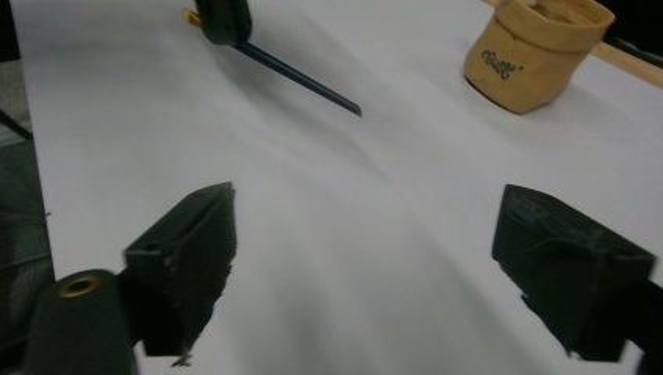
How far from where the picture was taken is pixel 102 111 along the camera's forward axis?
0.260 m

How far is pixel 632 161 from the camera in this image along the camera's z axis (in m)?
0.256

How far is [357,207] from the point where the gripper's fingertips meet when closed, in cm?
10.3

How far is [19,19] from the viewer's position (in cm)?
34.1

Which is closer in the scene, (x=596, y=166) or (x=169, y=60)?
(x=596, y=166)

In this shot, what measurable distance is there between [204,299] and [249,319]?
0.334 ft

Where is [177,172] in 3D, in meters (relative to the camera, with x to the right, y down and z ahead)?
(-0.102, -0.010, 0.225)

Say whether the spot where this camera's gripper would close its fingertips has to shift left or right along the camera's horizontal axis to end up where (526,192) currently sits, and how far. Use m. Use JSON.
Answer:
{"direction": "right", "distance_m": 0.040}

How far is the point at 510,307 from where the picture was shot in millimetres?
178

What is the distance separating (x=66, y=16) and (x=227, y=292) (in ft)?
1.203

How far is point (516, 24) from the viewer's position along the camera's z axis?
0.251 metres

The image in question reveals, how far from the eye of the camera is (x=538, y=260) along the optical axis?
78 millimetres

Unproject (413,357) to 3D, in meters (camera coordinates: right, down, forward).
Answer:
(0.039, 0.081, 0.160)

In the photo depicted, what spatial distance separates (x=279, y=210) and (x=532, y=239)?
153 millimetres

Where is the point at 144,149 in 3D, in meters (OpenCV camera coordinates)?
(-0.130, -0.026, 0.237)

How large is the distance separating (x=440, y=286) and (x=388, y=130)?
0.128 m

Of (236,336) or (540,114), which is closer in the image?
(236,336)

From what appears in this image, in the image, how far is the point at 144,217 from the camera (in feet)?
0.660

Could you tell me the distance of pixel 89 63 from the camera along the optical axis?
0.987 feet

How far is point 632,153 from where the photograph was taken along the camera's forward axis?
263 millimetres

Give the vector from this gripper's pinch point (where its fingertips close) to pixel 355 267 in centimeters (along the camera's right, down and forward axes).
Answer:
(0.5, 3.8, 7.5)

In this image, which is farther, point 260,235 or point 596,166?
point 596,166

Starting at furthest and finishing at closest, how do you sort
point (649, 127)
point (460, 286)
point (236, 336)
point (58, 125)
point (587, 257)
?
point (649, 127) → point (58, 125) → point (460, 286) → point (236, 336) → point (587, 257)

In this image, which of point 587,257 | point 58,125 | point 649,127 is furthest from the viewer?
point 649,127

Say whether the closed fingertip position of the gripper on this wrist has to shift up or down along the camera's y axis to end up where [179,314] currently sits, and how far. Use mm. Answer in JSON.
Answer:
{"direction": "down", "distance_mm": 18}

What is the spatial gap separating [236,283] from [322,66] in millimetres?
219

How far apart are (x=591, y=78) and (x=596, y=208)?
18.0 centimetres
